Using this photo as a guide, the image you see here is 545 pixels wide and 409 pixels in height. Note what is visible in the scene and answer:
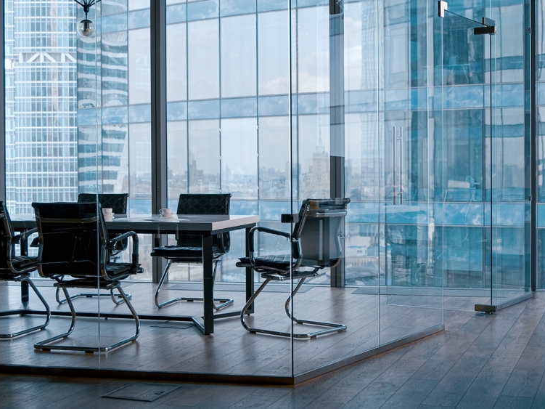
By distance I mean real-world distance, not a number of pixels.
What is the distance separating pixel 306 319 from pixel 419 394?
71 cm

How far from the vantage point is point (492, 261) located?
6.06 metres

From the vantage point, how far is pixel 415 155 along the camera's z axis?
486 centimetres

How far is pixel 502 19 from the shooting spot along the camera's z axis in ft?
20.6

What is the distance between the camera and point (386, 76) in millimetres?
4510

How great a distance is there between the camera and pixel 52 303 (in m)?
4.20

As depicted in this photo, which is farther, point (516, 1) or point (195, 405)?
point (516, 1)

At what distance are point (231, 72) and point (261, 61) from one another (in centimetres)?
36

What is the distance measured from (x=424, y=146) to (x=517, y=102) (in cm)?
188

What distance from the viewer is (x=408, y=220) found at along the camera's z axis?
188 inches

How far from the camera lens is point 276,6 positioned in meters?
3.83

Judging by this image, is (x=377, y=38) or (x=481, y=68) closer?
(x=377, y=38)

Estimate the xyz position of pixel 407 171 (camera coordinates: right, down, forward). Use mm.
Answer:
(904, -224, 4742)

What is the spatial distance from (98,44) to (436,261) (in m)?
2.83

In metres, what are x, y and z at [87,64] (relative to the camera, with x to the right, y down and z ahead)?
(-1.05, -0.79, 4.00)

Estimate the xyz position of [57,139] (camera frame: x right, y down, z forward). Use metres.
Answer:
(-1.22, -0.37, 4.00)

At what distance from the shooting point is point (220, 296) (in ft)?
14.8

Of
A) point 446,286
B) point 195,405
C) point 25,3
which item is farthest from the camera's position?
point 446,286

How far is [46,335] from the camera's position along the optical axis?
167 inches

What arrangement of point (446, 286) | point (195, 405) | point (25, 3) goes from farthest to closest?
point (446, 286)
point (25, 3)
point (195, 405)

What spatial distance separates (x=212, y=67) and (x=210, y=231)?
106cm

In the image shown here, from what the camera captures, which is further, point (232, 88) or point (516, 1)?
point (516, 1)

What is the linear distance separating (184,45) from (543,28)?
4838 millimetres
